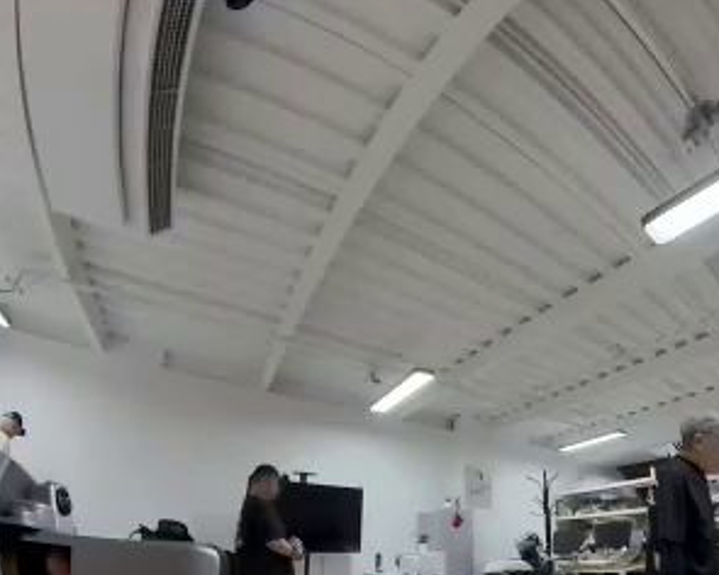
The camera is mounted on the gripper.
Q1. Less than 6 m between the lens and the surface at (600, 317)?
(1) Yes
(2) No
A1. 1

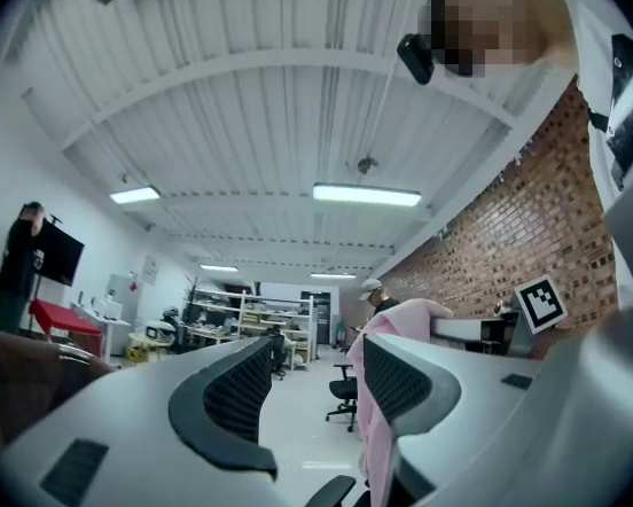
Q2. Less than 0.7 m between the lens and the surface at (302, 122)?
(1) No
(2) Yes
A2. 1

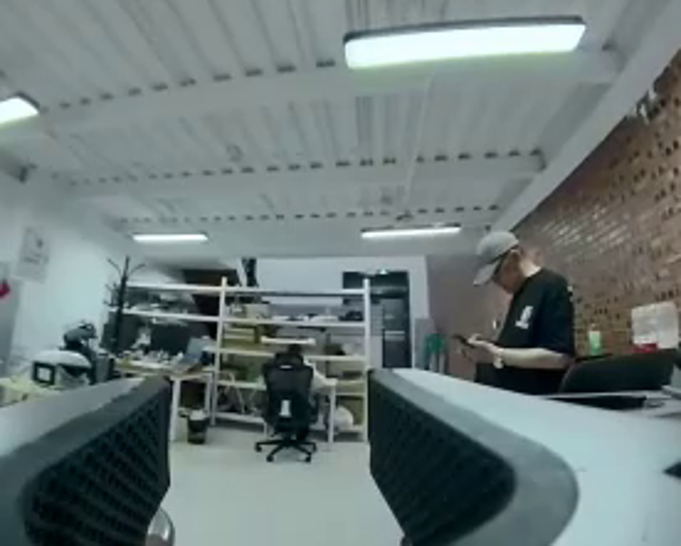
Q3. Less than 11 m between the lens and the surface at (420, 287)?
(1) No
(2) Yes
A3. 2

